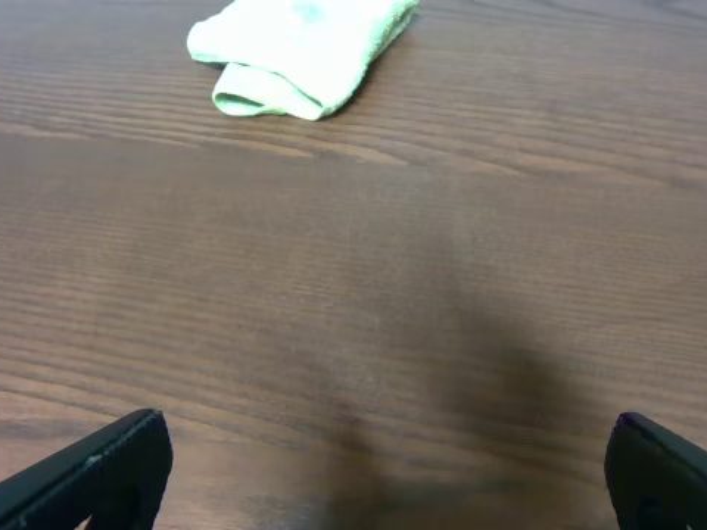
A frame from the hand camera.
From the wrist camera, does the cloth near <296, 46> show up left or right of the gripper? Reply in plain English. Left, judging by the image.
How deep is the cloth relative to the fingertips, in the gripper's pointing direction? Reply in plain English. It's 29.3 cm.
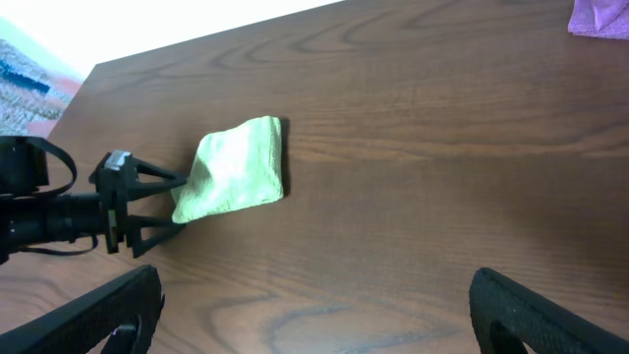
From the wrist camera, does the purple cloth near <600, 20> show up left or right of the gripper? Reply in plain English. Right, judging by the image.
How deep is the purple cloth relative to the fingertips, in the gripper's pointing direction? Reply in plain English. It's 31.3 cm.
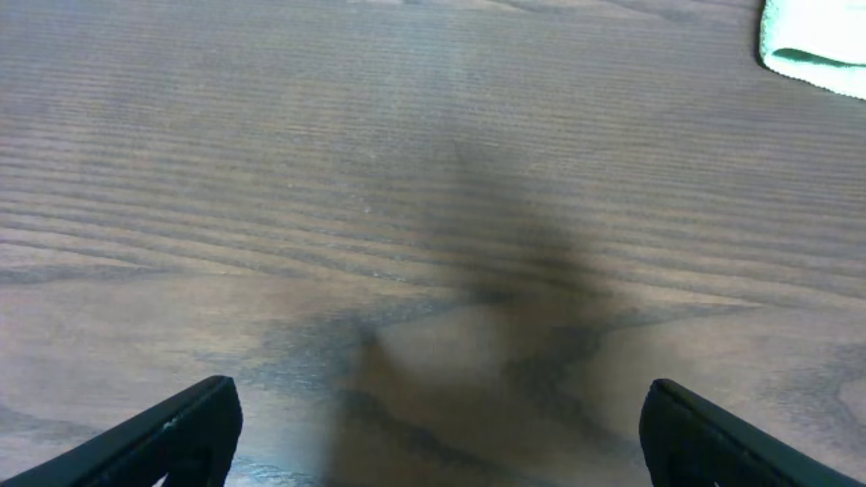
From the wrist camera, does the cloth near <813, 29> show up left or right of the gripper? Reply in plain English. Right, judging by the image.
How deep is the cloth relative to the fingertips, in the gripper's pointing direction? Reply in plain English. It's 20.8 cm.
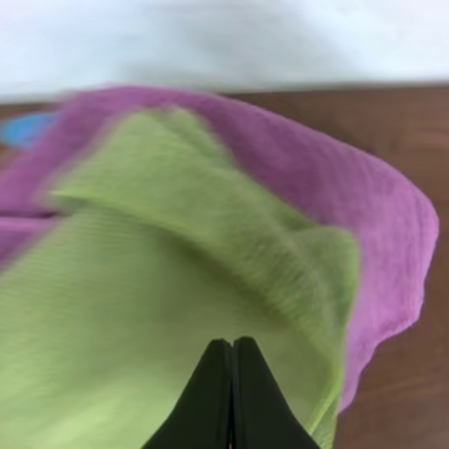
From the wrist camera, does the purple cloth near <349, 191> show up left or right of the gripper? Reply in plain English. Right, judging by the image.
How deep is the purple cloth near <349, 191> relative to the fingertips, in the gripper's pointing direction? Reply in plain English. It's 12.8 cm.
